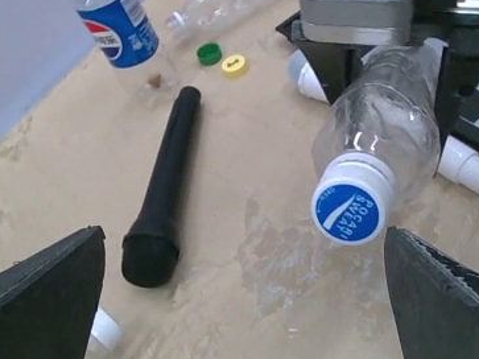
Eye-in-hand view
Horizontal side of the fingertips where the black microphone appears: left
Horizontally, the gripper falls on this side of the bottle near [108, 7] in the photo: right
The answer for where the bottle is vertically in the image relative to the black microphone is up.
